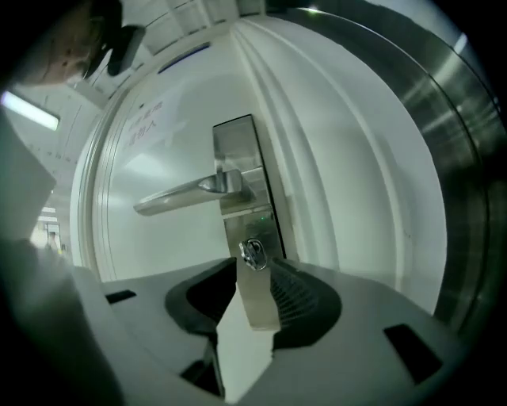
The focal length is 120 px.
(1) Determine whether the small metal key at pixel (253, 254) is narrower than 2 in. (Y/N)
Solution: Y
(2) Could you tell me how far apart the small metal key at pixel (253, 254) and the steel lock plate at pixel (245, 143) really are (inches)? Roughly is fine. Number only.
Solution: 6
